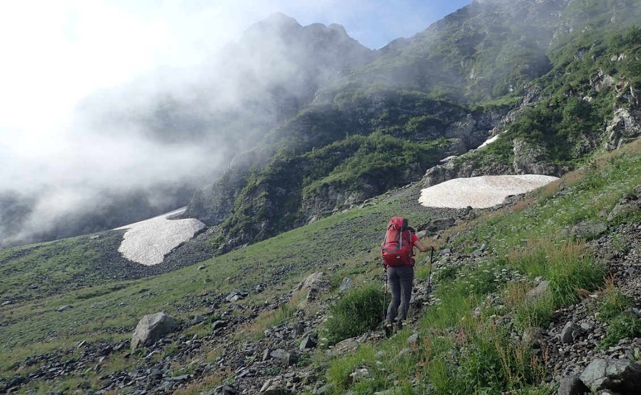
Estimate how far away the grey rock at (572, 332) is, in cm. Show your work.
Endpoints: (560, 340), (578, 325)
Real size ~ 30.5 cm
Size in pixels = sqrt((578 - 560)**2 + (340 - 325)**2) = 23 px
Focal length ~ 340 px
Depth = focal length * real size / size in pixels = 340 * 30.5 / 23 = 450.9 cm
